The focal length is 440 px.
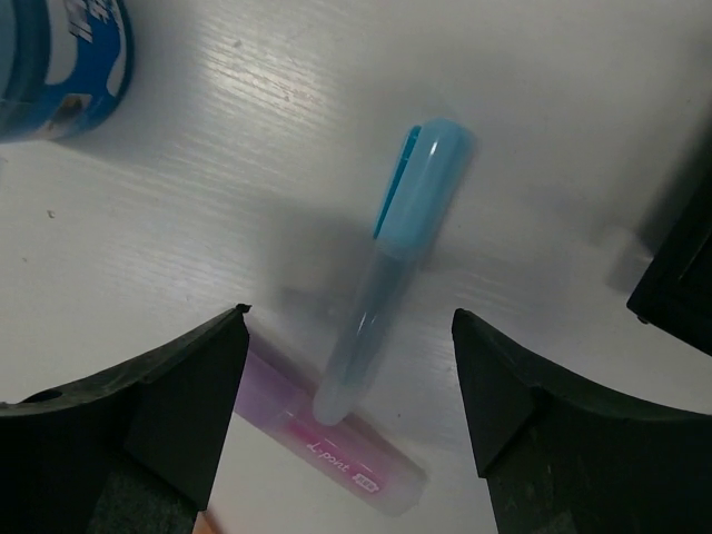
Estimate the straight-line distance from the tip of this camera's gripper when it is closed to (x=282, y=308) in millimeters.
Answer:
34

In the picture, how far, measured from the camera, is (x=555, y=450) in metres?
0.069

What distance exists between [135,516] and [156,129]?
11.8cm

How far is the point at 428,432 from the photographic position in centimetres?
19.1

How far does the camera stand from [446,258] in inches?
6.47

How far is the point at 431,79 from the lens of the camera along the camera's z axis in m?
0.143

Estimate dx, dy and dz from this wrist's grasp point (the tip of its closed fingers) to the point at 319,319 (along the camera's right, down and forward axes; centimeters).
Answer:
(-1.2, 0.3, 2.3)

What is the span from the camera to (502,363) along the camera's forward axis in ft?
0.317

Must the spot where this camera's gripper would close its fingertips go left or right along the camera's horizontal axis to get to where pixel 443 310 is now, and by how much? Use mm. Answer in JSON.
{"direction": "right", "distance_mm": 36}

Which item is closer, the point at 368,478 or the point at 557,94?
the point at 557,94

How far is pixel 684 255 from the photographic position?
0.137 m

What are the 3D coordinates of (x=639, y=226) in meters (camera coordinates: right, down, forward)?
(0.102, -0.014, 0.161)

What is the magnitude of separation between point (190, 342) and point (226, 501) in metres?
0.133

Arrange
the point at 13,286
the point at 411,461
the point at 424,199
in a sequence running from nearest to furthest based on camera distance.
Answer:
the point at 424,199
the point at 13,286
the point at 411,461

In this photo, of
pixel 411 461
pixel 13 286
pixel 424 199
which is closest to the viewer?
pixel 424 199

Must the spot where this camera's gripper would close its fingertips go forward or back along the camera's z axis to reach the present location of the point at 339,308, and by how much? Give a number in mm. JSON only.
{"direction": "forward", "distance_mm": 22}

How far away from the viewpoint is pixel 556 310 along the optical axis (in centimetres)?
17.2

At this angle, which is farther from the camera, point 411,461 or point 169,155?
point 411,461

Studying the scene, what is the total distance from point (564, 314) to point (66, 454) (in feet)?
0.541

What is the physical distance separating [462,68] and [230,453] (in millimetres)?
182

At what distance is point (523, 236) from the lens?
162mm

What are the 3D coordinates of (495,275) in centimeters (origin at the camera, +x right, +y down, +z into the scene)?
(5.0, 0.4, 16.7)

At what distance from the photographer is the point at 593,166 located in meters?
0.153

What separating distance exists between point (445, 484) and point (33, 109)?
8.17 inches

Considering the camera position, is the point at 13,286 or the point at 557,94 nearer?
the point at 557,94

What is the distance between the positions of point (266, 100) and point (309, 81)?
0.016 m

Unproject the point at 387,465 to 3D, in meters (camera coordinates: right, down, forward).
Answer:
(0.009, 0.086, 0.185)
